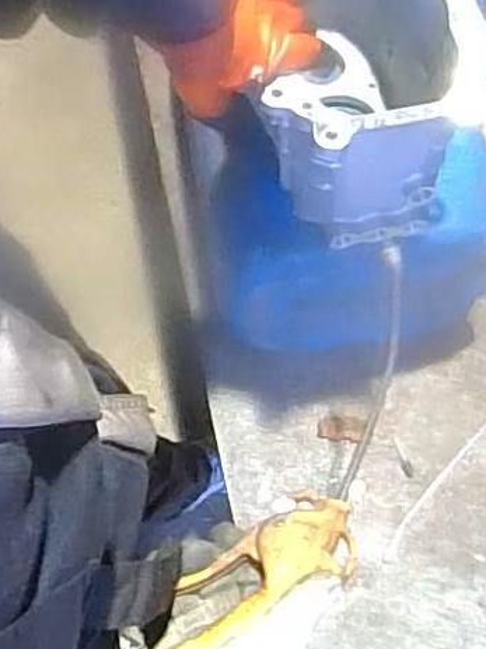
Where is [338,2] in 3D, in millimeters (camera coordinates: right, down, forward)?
(88, -297, 725)

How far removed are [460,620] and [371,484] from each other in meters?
0.162

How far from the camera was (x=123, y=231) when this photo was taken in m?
1.470

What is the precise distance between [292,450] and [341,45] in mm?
416

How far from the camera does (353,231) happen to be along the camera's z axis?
2.165ft

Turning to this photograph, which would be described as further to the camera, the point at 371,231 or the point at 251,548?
the point at 371,231

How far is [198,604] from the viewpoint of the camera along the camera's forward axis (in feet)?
1.442

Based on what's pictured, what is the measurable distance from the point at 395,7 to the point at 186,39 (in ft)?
0.970

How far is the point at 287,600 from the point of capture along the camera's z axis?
406 millimetres

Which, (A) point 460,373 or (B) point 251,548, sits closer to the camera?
(B) point 251,548

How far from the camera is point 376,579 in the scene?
794 millimetres

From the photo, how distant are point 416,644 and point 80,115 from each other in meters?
1.102

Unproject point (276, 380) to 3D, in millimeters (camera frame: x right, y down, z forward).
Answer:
(39, 63, 887)

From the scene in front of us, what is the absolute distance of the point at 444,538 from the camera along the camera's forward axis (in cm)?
81.0

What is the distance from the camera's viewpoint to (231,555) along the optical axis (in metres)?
0.443

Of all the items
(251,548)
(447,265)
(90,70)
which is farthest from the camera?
(90,70)

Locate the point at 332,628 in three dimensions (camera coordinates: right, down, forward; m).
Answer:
(0.091, 0.306, 0.782)

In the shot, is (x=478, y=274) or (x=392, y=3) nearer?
(x=392, y=3)

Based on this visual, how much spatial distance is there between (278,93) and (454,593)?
1.745 feet

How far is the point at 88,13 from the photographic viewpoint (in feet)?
1.353

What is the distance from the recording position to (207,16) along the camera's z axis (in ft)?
1.455

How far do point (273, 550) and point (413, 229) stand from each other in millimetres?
336

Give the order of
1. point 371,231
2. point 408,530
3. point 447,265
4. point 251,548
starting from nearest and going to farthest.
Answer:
point 251,548 < point 371,231 < point 447,265 < point 408,530
